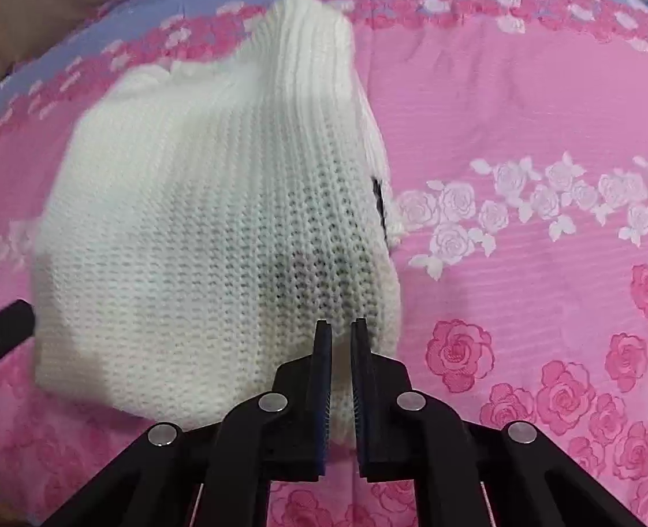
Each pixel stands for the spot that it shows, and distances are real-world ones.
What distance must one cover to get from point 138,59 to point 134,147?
0.268 m

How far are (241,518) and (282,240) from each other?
0.108 meters

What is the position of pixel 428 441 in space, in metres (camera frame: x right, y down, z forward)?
(0.021, 0.036, 0.064)

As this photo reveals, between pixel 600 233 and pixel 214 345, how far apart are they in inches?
9.08

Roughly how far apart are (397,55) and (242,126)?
178 millimetres

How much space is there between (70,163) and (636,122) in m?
0.444

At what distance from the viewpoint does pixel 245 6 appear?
35.0cm

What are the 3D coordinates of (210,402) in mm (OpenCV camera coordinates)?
(-49, 59, 140)

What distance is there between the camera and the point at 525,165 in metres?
0.203

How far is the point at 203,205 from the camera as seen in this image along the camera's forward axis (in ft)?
0.519

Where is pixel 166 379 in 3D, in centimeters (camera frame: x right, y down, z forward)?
(-7.1, 5.3, 14.4)

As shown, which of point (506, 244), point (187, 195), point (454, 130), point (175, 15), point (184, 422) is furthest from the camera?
point (175, 15)

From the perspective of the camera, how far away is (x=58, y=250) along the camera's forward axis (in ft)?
0.532

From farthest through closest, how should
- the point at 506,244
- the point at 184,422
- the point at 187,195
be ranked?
1. the point at 506,244
2. the point at 187,195
3. the point at 184,422

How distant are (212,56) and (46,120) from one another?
26.0cm

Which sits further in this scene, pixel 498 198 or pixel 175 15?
pixel 175 15

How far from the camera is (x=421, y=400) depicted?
78mm

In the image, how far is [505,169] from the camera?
204 mm

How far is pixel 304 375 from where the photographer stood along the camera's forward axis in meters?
0.095

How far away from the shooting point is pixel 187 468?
0.065 meters

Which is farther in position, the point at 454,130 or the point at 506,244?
the point at 454,130

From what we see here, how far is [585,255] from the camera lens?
0.576 ft
